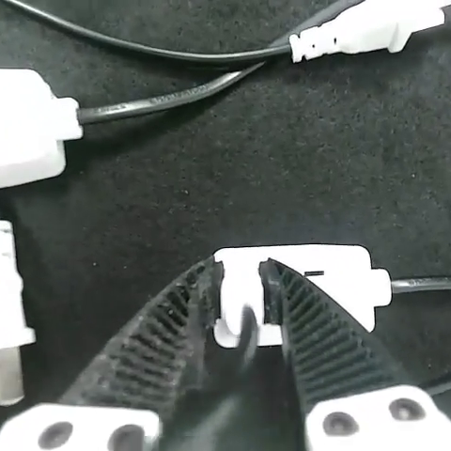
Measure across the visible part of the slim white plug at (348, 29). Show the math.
True size ≈ 5.0 cm
Opposite edges: (292, 35), (444, 19)
Size in the image = sqrt((444 - 292)^2 + (35 - 19)^2) = 153 px
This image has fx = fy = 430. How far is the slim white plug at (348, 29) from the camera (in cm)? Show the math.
Depth = focal length * true size / size in the image = 430 * 5.0 / 153 = 14.1 cm
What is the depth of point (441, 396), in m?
0.150
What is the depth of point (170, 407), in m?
0.079
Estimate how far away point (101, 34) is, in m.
0.135
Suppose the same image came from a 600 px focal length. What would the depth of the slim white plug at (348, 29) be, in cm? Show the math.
Depth = focal length * true size / size in the image = 600 * 5.0 / 153 = 19.6 cm
